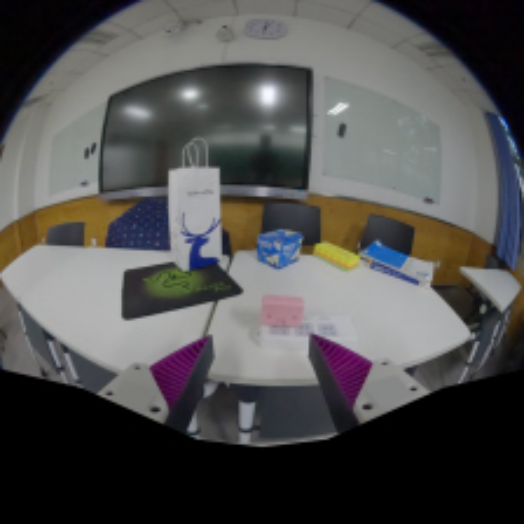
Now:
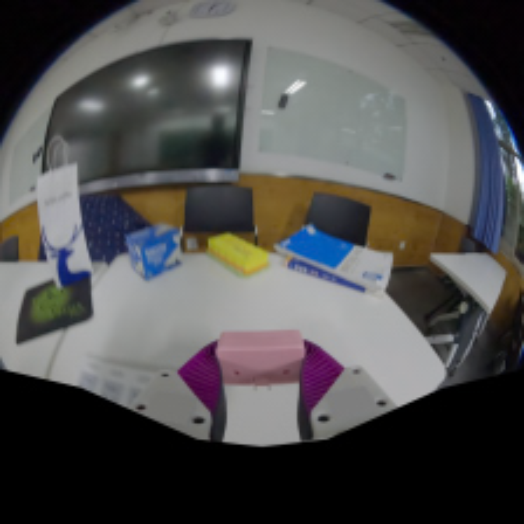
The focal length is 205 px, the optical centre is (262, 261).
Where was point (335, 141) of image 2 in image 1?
[385, 168]
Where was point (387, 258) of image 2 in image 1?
[430, 265]
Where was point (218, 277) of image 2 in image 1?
[329, 270]
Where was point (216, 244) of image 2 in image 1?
[322, 247]
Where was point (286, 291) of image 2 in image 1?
[373, 281]
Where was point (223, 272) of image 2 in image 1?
[330, 267]
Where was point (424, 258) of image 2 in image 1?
[455, 275]
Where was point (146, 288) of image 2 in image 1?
[280, 275]
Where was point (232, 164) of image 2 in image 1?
[302, 185]
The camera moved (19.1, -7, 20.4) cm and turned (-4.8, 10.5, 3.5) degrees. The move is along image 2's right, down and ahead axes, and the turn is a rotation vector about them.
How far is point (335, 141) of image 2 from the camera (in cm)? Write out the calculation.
Match in image 1: (385, 168)
Lens distortion: too large to triangulate
Depth ~ 133.7 cm
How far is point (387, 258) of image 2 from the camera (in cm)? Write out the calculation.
Match in image 1: (430, 265)
Lens distortion: too large to triangulate
Depth ~ 53.2 cm
